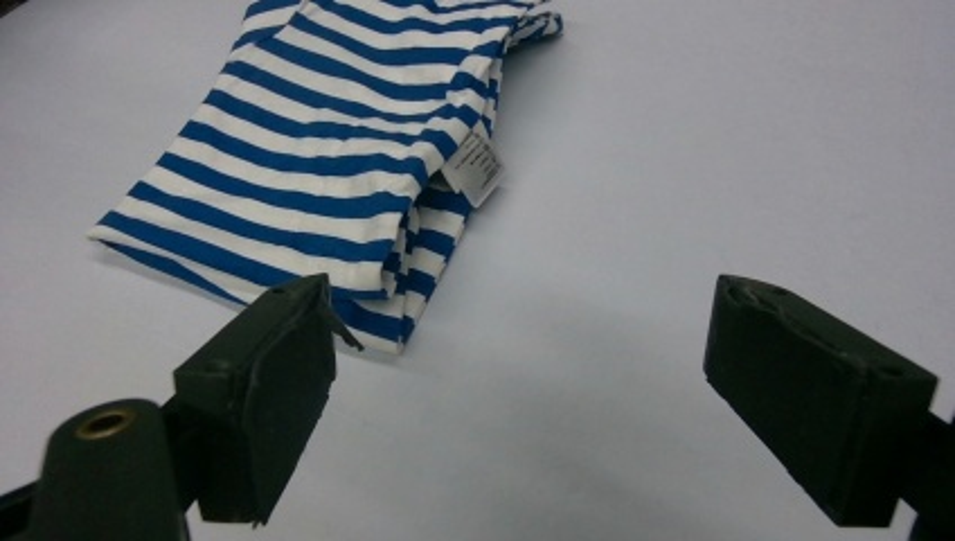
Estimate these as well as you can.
(1) How much jaw opening does the small white label near (474, 167) require? No need to be exact. Reply in plain English.
Solution: About 2 centimeters, judging by the image.
(2) How far does the camera sit from the small white label near (474, 167)? No need to be exact. Reply in plain English.
Solution: Somewhere near 20 centimeters.
